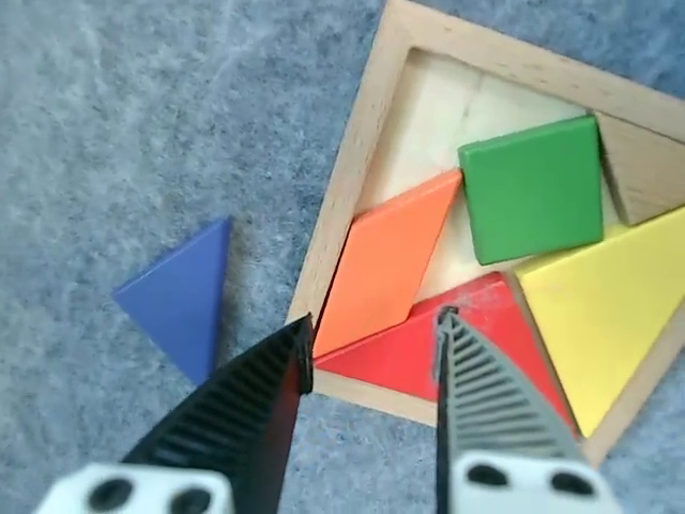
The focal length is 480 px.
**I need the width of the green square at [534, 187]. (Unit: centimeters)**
3.6cm

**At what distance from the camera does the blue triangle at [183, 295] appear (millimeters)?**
152mm

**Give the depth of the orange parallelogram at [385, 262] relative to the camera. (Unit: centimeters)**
14.4cm

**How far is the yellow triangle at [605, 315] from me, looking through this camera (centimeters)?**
14.6cm

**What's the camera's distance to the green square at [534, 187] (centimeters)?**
13.3cm

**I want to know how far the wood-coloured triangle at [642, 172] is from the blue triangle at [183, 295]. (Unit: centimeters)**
13.7cm

